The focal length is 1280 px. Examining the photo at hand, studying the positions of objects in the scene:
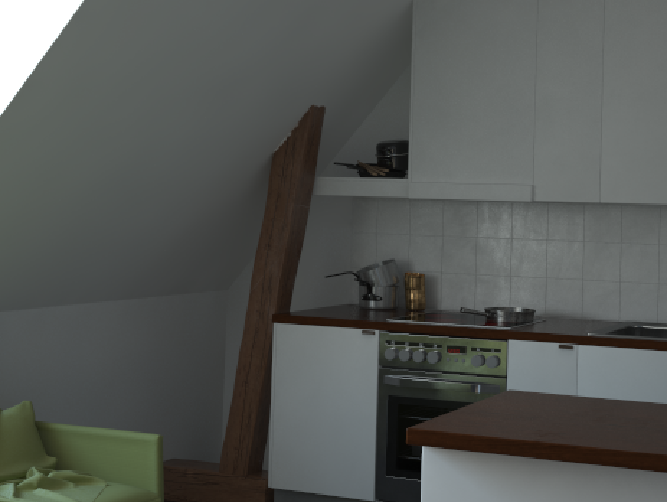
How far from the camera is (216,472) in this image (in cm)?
609

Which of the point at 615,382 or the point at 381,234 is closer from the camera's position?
the point at 615,382

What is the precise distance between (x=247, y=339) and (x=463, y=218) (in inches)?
46.5

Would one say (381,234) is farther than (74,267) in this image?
Yes

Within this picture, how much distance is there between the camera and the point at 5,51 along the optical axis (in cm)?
426

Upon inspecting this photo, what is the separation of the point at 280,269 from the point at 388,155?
0.75 meters

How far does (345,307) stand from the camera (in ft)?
20.4

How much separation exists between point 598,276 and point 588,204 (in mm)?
337

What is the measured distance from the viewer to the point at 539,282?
19.7 feet

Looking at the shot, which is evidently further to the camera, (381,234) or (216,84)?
(381,234)

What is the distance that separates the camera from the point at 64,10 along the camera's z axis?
13.6ft

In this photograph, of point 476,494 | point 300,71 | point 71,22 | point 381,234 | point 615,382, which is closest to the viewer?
point 476,494

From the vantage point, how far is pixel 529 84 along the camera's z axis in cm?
553

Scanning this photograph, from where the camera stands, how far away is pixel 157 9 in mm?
4436

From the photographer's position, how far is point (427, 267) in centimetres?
627

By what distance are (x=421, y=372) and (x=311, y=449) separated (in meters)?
0.63

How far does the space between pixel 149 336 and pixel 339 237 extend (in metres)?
1.06

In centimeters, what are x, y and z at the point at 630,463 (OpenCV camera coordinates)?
(63, 45, 273)

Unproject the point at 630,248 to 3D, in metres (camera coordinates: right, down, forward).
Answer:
(1.36, -0.01, 5.81)

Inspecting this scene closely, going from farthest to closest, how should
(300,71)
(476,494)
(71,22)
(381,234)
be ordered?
(381,234), (300,71), (71,22), (476,494)

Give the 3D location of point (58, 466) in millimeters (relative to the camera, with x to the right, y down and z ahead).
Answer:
(-975, 761, 4715)

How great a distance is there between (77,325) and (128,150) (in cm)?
103

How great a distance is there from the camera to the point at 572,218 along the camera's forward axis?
5928 millimetres
